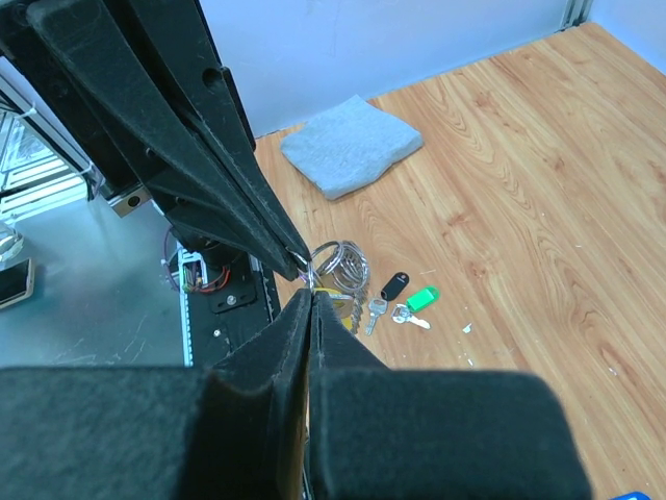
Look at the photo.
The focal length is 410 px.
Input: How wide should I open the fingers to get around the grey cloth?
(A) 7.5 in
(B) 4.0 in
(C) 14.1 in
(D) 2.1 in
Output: (A)
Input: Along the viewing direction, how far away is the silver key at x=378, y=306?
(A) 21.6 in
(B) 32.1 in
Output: (A)
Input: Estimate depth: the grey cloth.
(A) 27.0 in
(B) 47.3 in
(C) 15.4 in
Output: (A)
